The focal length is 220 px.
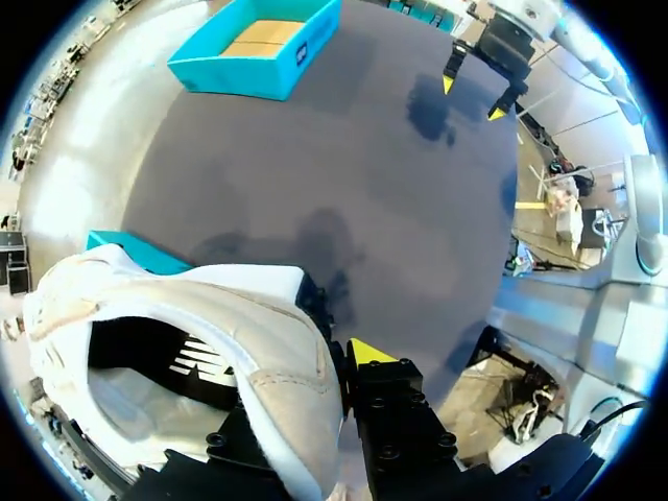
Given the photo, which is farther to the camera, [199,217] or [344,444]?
[344,444]

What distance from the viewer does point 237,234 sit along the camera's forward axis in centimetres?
40.1

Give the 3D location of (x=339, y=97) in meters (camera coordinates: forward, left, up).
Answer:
(0.402, -0.016, 0.354)

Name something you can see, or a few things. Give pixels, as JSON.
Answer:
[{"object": "white shoe", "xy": [213, 342]}]

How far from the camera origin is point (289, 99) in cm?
39.5

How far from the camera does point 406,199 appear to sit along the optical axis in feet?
1.383

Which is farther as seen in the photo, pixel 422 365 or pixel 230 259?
pixel 422 365

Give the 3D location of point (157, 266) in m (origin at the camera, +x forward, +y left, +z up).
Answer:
(0.299, 0.309, -0.020)

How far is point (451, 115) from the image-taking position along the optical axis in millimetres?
423

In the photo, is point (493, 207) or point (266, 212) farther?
point (493, 207)

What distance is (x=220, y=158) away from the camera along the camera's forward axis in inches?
15.42

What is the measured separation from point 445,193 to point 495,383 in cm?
199.7

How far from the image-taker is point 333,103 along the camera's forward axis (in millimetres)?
402

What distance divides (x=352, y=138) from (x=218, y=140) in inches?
11.44

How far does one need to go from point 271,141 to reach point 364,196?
22.3 centimetres

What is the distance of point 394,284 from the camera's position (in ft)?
1.397

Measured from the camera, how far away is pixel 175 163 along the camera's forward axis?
0.383 meters

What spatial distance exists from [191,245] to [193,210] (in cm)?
7.5
